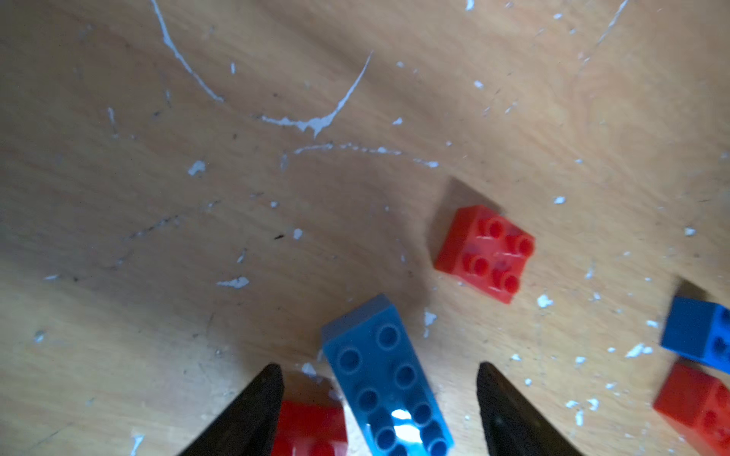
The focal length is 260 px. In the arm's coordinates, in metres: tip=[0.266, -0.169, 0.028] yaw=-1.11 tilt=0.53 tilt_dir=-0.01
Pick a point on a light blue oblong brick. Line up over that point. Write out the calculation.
Light blue oblong brick: pixel (384, 379)
Spot straight below the gripper: (372, 373)
Offset right in the image ≈ 0.004 m
Offset up in the image ≈ -0.003 m
Image right, in the arm's axes = (cos(yaw), sin(yaw)) = (cos(-1.11), sin(-1.11)) = (0.445, -0.896)
Image up, in the arm's axes = (-sin(yaw), cos(yaw)) = (0.896, 0.445)
Move = offset right × image right + offset up × image up = 0.004 × (0.445, -0.896) + (-0.003) × (0.896, 0.445) = (-0.001, -0.005) m
Target = tip + move = (0.266, -0.169) + (-0.001, -0.005) = (0.265, -0.174) m
Distance to move = √((-0.001)² + (-0.005)²) = 0.005 m
Lined up already (within 0.02 m)? 0.005 < 0.02, so yes
